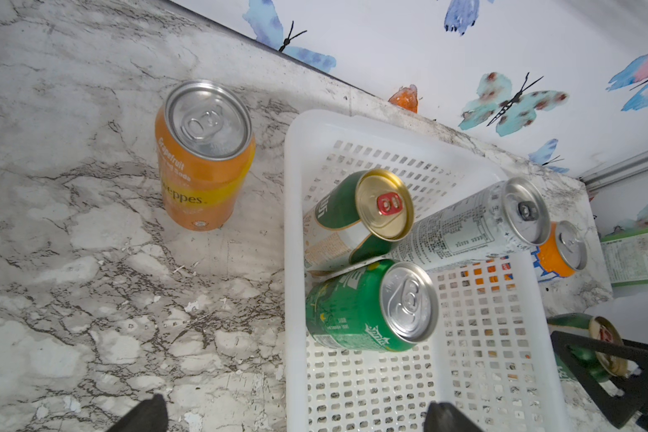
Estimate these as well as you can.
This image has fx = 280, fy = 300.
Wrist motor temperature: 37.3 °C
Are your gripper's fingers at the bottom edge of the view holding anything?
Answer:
No, nothing is visible between the gripper's fingers.
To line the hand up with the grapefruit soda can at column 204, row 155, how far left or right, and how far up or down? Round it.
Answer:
Left: 0.06 m, up: 0.06 m.
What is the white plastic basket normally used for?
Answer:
It is used for holding and organising items.
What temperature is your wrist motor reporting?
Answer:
37.3 °C
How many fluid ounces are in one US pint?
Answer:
16 fluid ounces
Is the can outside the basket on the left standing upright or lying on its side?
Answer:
Standing upright
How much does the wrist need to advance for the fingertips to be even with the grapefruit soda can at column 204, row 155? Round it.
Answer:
About 0.12 m.
